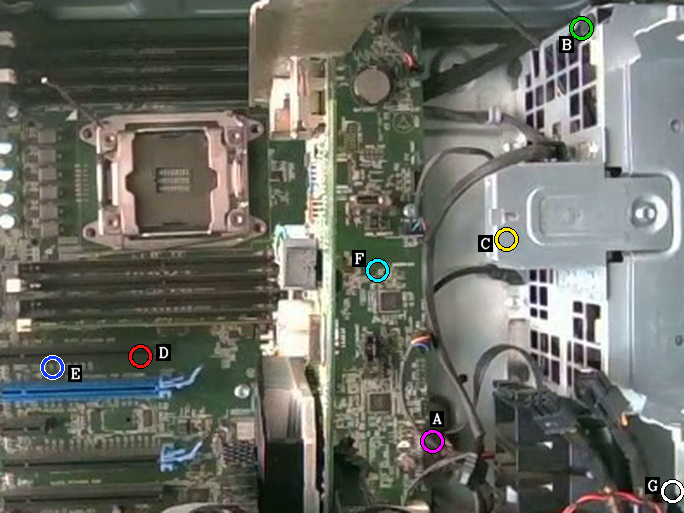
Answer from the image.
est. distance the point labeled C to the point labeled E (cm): 25
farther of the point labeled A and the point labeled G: point labeled A
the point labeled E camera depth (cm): 37
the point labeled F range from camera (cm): 40
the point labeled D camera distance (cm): 37
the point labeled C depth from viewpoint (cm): 32
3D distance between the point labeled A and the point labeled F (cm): 10
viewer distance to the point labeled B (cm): 35
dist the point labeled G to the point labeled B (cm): 23
